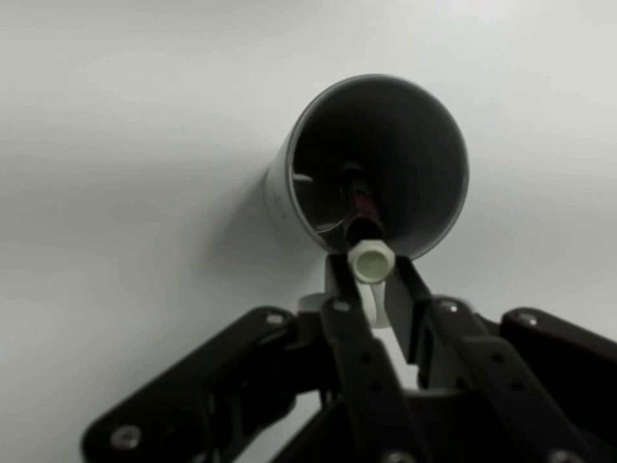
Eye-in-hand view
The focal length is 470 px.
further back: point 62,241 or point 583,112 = Point 583,112.
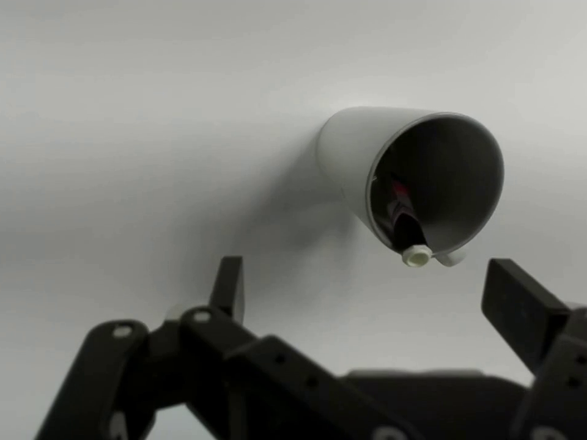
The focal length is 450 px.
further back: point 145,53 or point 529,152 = Point 529,152.
